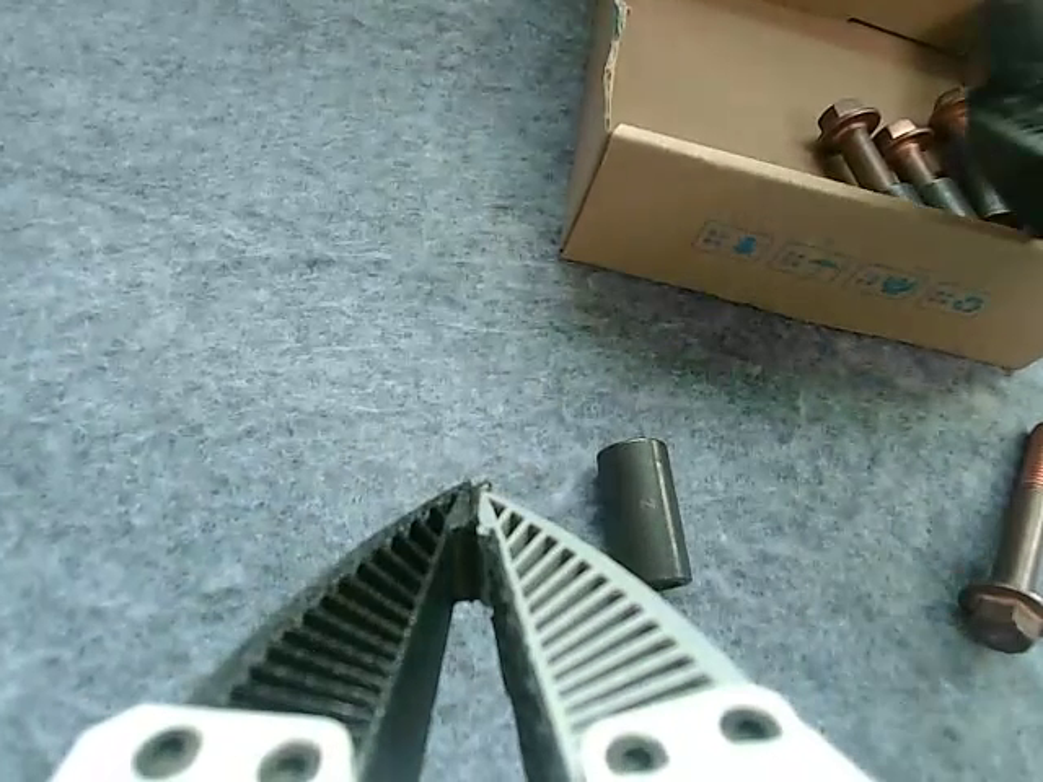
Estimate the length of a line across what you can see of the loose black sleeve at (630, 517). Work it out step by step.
Actual size ≈ 1.9 cm
Edges: (601, 523), (678, 508)
Size in the image = sqrt((678 - 601)^2 + (523 - 508)^2) = 78 px
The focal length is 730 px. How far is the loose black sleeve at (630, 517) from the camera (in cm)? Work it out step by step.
Distance = focal length * actual size / size in the image = 730 * 1.9 / 78 = 17.8 cm
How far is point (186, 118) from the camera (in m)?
0.218
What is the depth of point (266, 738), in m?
0.073
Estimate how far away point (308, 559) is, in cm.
17.0
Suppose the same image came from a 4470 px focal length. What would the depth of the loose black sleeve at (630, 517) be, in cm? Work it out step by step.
Distance = focal length * actual size / size in the image = 4470 * 1.9 / 78 = 108.9 cm
